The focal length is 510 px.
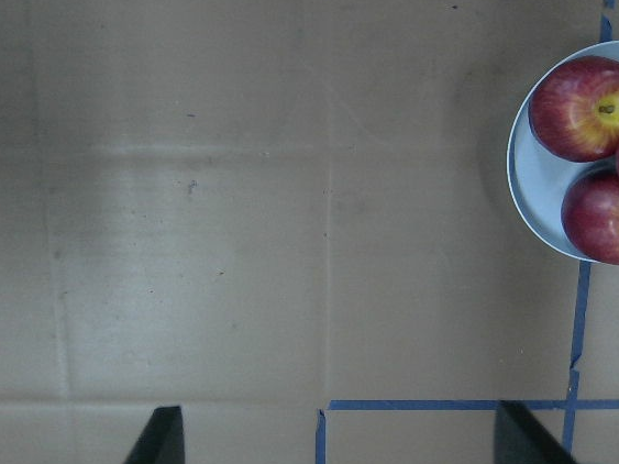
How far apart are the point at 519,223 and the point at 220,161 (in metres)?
0.271

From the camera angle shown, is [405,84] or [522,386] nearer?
[405,84]

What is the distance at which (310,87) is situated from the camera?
434mm

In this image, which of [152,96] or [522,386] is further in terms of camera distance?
[522,386]

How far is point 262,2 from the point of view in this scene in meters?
0.421

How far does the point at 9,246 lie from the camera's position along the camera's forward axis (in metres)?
0.454

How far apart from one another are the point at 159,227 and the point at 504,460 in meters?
0.371

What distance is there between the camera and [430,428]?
49.1cm

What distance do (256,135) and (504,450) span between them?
347 mm

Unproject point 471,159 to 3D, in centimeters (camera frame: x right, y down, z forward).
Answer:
(14.1, -6.3, 44.6)

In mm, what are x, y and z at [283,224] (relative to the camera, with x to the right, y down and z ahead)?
(-24, -6, 454)

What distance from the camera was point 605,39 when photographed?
428 mm

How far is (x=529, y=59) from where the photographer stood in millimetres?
431

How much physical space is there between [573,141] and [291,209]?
22.9 centimetres

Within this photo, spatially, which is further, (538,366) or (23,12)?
(538,366)

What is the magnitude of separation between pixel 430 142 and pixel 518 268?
0.141m

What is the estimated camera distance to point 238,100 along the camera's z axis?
17.12 inches

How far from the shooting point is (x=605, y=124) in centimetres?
37.1

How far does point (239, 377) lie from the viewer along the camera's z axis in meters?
0.480

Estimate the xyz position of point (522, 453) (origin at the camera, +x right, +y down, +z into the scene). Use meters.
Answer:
(0.054, 0.056, 0.129)

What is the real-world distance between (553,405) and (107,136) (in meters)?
0.481
